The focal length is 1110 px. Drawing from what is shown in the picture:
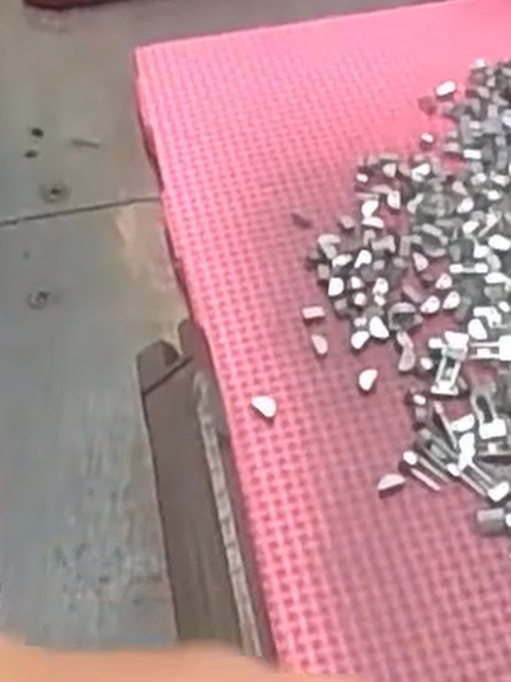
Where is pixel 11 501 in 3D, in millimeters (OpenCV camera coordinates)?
(-63, 41, 292)

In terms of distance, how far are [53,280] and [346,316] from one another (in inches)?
3.65

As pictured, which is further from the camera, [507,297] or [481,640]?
[507,297]

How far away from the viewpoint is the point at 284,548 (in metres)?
0.267

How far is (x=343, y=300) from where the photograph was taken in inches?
12.14

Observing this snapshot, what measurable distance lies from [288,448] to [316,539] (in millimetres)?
25

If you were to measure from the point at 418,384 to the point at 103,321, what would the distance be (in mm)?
96

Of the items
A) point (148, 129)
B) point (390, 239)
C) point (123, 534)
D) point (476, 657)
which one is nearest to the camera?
point (476, 657)

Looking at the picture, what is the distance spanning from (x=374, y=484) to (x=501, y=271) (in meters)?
0.077

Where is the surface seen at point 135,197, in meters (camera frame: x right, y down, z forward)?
(-0.039, -0.047, 0.360)

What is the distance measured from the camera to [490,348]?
29.6 centimetres

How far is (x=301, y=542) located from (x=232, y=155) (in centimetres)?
13.5

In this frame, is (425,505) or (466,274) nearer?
(425,505)

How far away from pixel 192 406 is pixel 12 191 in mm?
122

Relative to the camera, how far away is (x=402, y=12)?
40.0 centimetres

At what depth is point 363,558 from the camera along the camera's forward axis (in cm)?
26.4

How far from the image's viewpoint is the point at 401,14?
400 mm

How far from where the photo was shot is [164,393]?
0.298 meters

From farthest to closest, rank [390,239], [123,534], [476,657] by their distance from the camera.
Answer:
[390,239] > [123,534] > [476,657]

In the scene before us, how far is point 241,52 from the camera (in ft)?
1.267

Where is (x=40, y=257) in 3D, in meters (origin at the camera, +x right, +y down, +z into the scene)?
(-0.067, -0.026, 0.344)

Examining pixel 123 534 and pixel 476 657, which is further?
pixel 123 534

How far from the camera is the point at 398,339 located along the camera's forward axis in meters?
0.299
